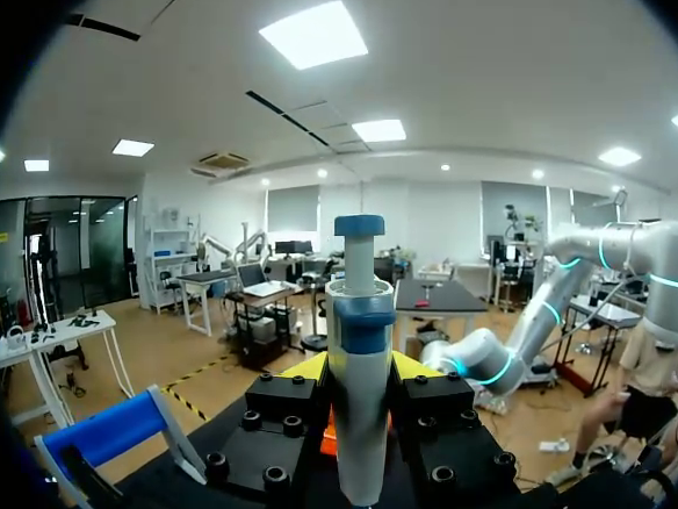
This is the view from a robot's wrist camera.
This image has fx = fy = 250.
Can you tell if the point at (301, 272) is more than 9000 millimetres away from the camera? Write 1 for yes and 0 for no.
0
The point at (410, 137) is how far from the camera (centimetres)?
303.3 centimetres.
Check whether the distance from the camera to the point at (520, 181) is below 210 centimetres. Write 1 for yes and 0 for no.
0
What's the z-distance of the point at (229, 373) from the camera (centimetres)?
199.8 centimetres or so.
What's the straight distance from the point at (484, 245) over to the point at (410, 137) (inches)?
Roughly 112.9 inches.
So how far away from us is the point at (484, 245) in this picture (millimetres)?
4463 millimetres.
